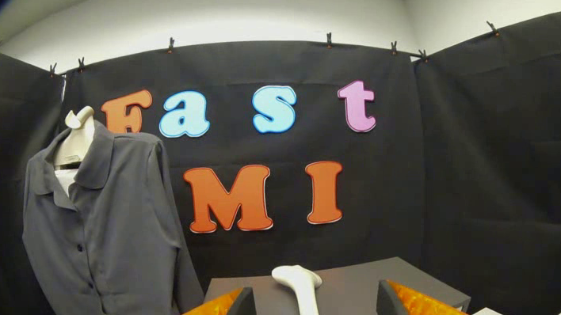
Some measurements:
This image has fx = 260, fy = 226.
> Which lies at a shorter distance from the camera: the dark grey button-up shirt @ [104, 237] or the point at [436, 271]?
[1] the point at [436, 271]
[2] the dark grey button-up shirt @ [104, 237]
2
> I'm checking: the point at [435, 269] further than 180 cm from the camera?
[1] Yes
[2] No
2
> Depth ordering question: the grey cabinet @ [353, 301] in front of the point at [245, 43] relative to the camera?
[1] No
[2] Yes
2
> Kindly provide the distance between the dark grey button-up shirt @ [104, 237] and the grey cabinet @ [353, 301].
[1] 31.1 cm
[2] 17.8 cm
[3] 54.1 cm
3
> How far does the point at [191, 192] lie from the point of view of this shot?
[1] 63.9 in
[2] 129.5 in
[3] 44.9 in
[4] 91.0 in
3
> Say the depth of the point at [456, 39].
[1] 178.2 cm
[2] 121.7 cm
2
